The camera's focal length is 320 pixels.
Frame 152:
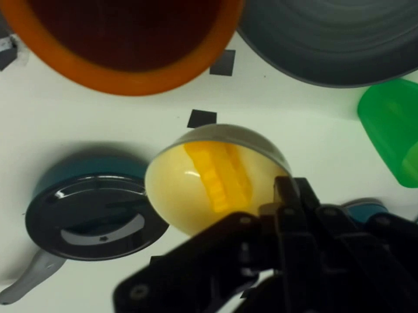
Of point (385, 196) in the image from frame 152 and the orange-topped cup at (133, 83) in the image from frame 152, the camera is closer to the orange-topped cup at (133, 83) in the image from frame 152.
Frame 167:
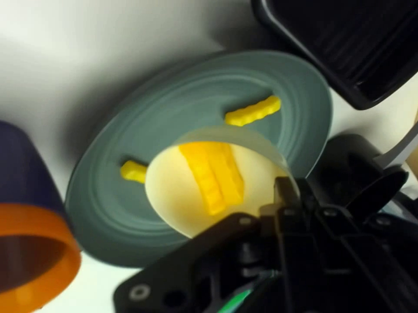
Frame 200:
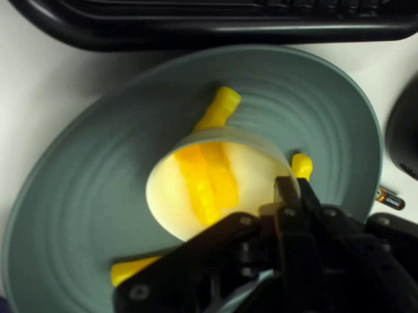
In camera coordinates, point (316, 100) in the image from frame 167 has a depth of 28.5 cm.
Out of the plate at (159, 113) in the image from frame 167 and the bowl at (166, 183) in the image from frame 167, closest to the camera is the bowl.
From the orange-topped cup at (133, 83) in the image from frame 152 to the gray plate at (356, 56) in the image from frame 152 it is 18.3 cm.
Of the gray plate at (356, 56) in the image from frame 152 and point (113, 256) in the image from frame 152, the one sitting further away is point (113, 256) in the image from frame 152.
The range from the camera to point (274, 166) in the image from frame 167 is 17.0 cm.
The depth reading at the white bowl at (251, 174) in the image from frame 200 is 18.3 cm.
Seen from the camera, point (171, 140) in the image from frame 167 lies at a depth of 27.4 cm.
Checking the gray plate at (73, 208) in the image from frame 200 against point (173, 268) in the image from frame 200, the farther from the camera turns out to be the gray plate at (73, 208) in the image from frame 200.
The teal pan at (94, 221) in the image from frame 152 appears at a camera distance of 26.5 cm.
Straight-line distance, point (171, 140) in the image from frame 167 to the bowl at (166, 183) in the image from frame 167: 9.6 cm.
